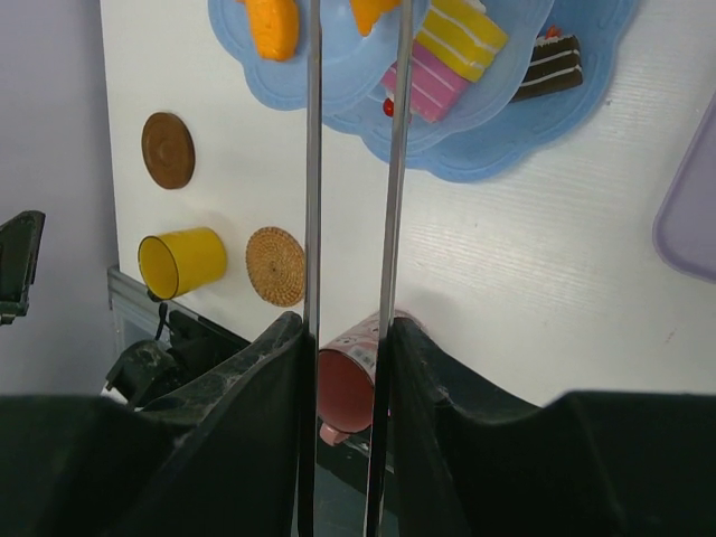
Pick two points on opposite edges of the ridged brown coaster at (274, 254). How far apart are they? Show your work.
Real size ~ 10.5 cm
Edges: (275, 227), (275, 304)
Size in pixels = 304 - 227 = 77 px
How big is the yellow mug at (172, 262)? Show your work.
Real size ~ 11.5 cm
Edges: (141, 273), (222, 246)
Size in pixels = sqrt((222 - 141)**2 + (273 - 246)**2) = 85 px
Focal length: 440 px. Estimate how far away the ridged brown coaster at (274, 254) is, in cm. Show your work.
Distance from the camera = focal length * real size / size in pixels = 440 * 10.5 / 77 = 60.0 cm
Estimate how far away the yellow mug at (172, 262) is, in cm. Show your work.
Distance from the camera = focal length * real size / size in pixels = 440 * 11.5 / 85 = 59.5 cm
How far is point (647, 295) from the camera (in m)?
0.35
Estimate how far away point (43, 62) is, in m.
0.63
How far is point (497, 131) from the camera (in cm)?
38.0
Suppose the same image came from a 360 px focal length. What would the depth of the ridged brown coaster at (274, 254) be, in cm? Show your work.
Distance from the camera = focal length * real size / size in pixels = 360 * 10.5 / 77 = 49.1 cm
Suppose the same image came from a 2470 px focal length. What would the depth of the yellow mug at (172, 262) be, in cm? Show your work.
Distance from the camera = focal length * real size / size in pixels = 2470 * 11.5 / 85 = 334.2 cm
